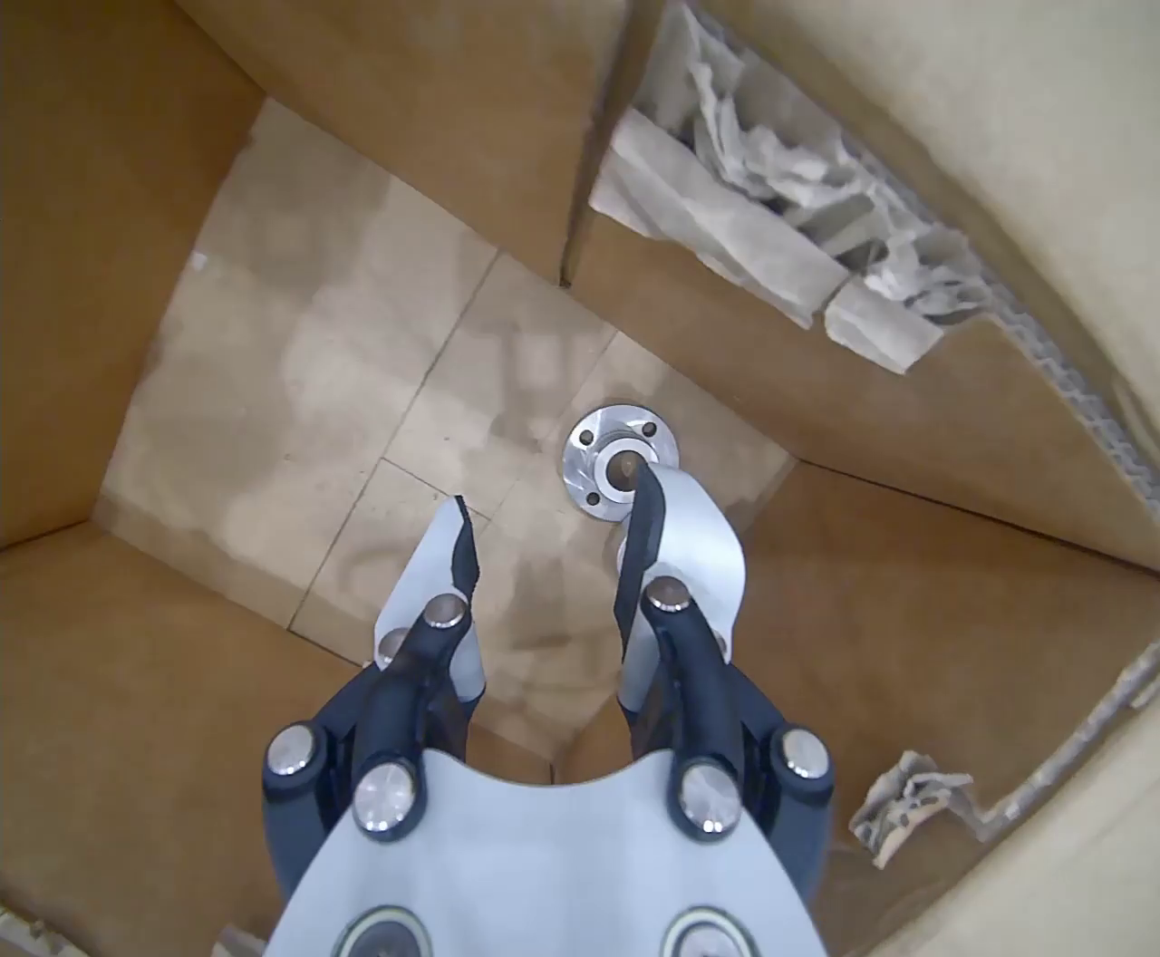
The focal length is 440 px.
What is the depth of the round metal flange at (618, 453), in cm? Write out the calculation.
Physical span ~ 5.9 cm
Edges: (572, 500), (656, 415)
Span in pixels = sqrt((656 - 572)**2 + (500 - 415)**2) = 120 px
Depth = focal length * physical span / span in pixels = 440 * 5.9 / 120 = 21.6 cm
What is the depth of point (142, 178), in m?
0.140
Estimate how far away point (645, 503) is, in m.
0.107
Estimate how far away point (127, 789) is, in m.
0.137
